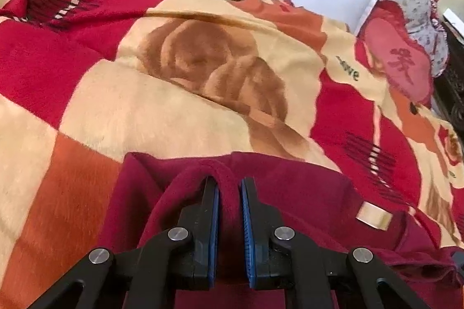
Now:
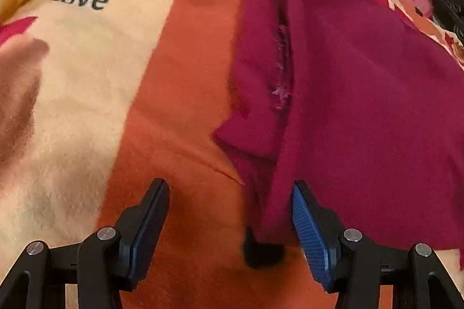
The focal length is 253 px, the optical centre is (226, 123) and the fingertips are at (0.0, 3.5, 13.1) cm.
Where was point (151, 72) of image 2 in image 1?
[12, 266]
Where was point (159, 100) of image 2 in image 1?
[17, 294]
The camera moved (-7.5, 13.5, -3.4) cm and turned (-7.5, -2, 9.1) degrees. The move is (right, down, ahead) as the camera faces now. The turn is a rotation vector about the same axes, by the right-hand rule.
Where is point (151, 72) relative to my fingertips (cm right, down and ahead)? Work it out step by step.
In image 1: (12, 266)
Lens distortion: too large to triangulate
Estimated depth ≈ 15.5 cm
Right of the camera ≈ -4.9 cm
Down from the camera ≈ -3.3 cm
From the fingertips = (right, down, depth) − fingertips = (-4.9, -3.3, 15.5) − (0.0, 3.5, 13.1) = (-4.9, -6.8, 2.4) cm
Between the fingers? no
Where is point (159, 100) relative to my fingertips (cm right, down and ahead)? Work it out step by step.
In image 1: (17, 294)
Lens distortion: too large to triangulate
Estimated depth ≈ 14.9 cm
Right of the camera ≈ -4.1 cm
Down from the camera ≈ -1.4 cm
From the fingertips = (right, down, depth) − fingertips = (-4.1, -1.4, 14.9) − (0.0, 3.5, 13.1) = (-4.1, -4.9, 1.8) cm
Between the fingers? no
